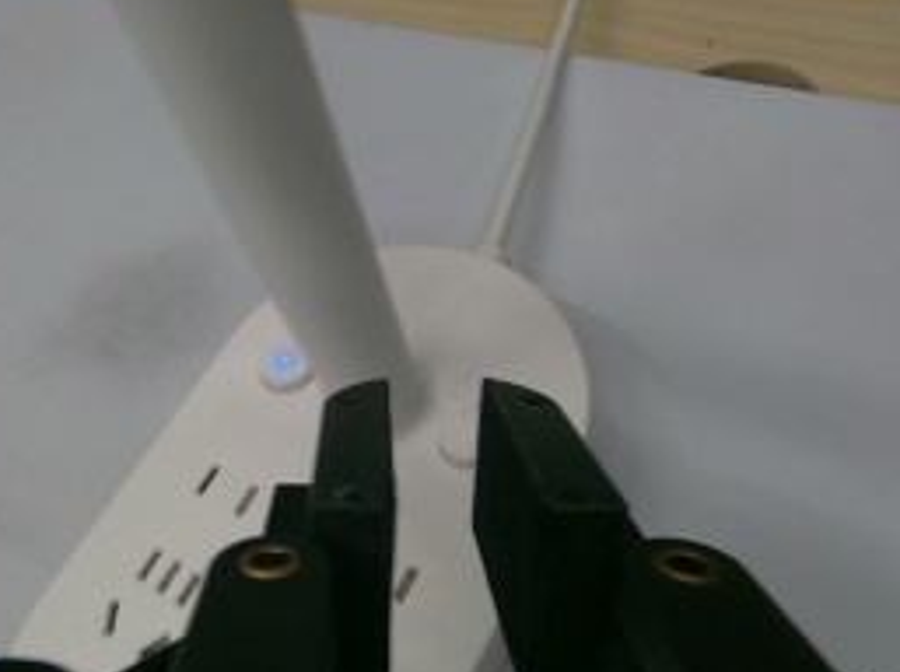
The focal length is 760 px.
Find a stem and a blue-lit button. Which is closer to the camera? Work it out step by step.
Stem: at (264, 159), depth ≈ 10.9 cm
Blue-lit button: at (281, 369), depth ≈ 19.2 cm
Depths: 10.9 < 19.2
Closer to the camera: stem
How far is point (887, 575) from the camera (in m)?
0.164
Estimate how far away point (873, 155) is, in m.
0.216
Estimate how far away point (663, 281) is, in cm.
21.4
